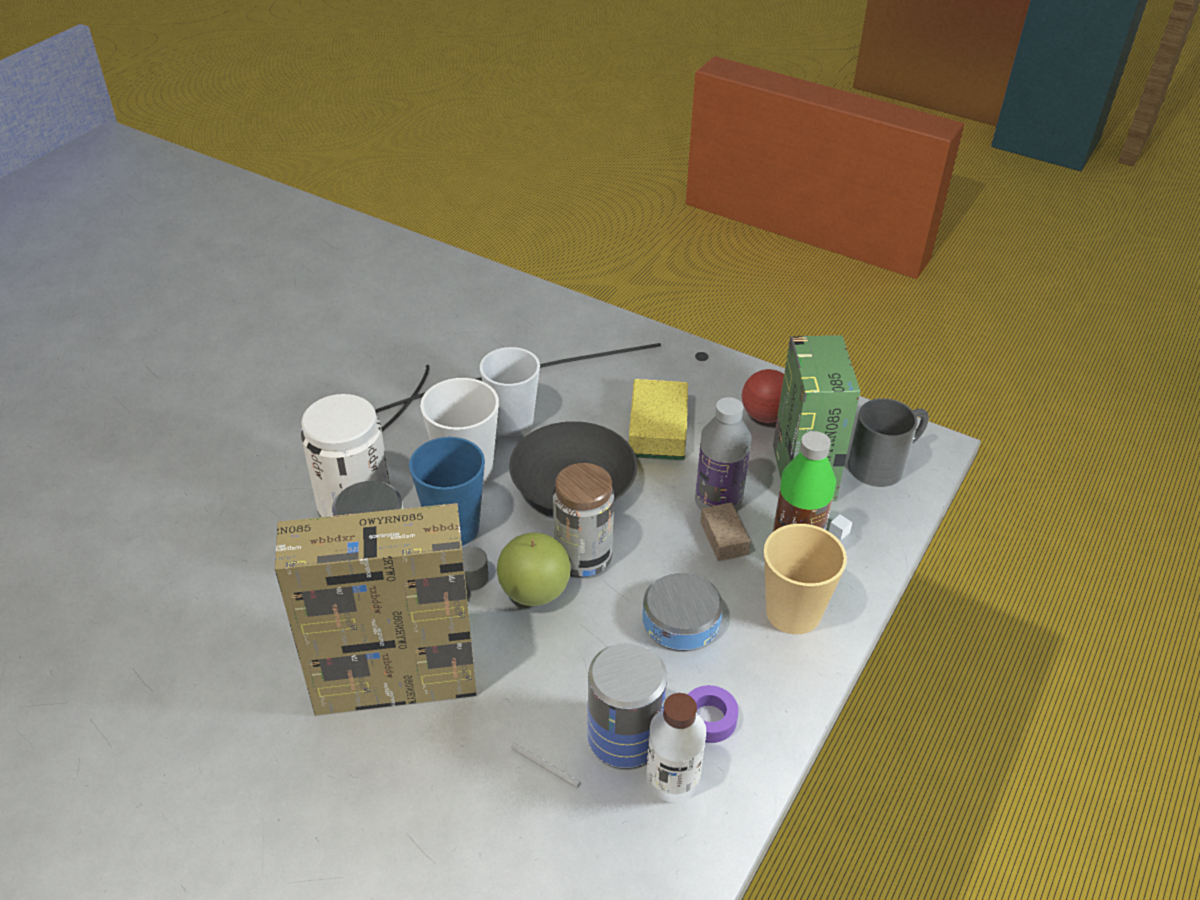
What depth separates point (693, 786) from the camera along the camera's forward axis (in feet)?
3.644

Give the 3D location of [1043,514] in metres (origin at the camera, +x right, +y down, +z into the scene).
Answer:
(0.974, 0.142, 2.573)

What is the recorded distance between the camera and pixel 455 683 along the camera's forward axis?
1.180 m

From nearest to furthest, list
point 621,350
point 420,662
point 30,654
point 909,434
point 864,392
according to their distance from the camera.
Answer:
point 420,662
point 30,654
point 909,434
point 621,350
point 864,392

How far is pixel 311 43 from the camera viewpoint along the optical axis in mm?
4212

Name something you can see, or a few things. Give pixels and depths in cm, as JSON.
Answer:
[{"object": "cup", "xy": [463, 411], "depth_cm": 141.4}, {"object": "jar", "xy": [342, 447], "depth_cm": 127.2}]

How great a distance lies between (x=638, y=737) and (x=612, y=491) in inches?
11.04

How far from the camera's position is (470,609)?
1.283 metres

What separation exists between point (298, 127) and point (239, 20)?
0.877 m

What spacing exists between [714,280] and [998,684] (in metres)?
1.388

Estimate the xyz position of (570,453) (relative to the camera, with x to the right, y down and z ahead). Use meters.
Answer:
(-0.037, 0.004, 1.453)

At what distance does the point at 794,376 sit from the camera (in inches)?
52.68

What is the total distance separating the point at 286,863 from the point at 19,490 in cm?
62.3

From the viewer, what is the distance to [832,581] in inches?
46.99

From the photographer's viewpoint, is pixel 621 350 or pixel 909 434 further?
pixel 621 350

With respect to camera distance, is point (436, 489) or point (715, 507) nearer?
point (436, 489)

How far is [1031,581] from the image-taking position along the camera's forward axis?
2.434 m

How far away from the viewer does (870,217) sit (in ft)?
10.377
